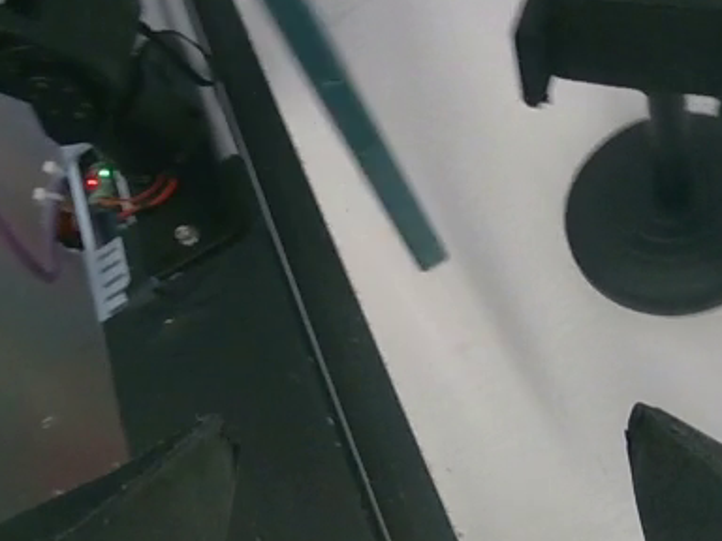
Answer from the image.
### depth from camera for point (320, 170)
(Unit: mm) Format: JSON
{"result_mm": 480}

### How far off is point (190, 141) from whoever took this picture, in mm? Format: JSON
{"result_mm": 512}

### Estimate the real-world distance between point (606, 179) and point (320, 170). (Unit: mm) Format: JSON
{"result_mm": 183}

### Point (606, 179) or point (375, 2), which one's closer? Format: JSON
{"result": "point (606, 179)"}

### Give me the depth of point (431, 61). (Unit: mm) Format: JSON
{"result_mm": 481}

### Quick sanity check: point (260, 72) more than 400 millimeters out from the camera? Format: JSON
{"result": true}

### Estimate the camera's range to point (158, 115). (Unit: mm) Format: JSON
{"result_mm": 486}

